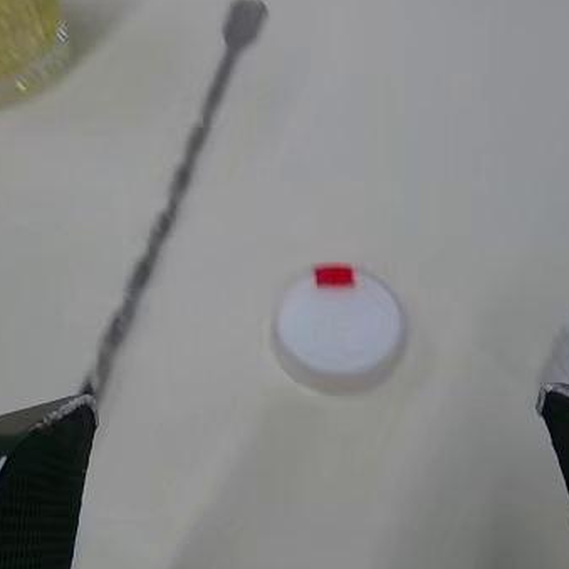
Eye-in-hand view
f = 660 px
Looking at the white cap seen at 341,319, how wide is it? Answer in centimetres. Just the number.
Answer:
4.0
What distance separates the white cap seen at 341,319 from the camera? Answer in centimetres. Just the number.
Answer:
20.1
